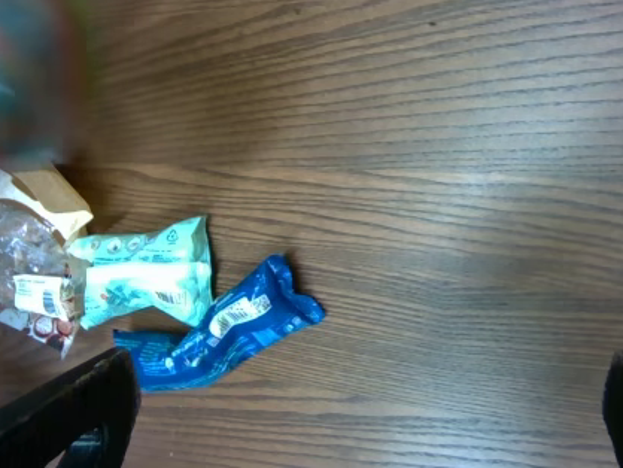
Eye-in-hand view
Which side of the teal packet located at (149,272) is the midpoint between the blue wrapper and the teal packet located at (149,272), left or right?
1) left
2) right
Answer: 2)
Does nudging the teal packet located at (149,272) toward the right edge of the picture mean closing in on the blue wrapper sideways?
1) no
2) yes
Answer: 2)
